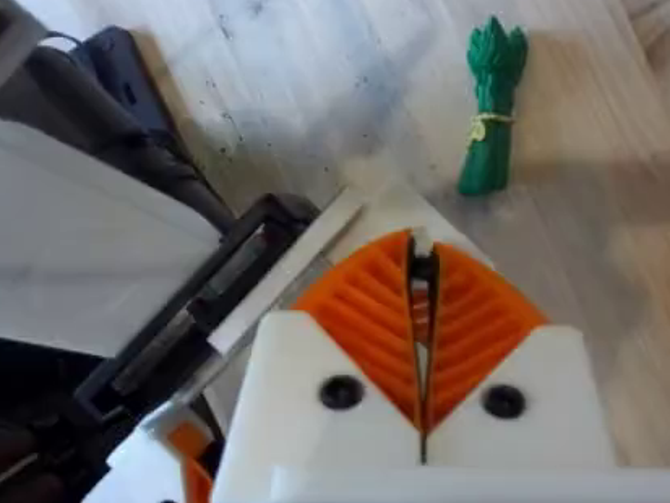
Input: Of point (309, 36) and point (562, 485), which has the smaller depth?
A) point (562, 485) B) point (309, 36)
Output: A)
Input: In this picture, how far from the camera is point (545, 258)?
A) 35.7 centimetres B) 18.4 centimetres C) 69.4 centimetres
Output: A)
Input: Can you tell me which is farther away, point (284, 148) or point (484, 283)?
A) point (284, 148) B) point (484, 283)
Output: A)
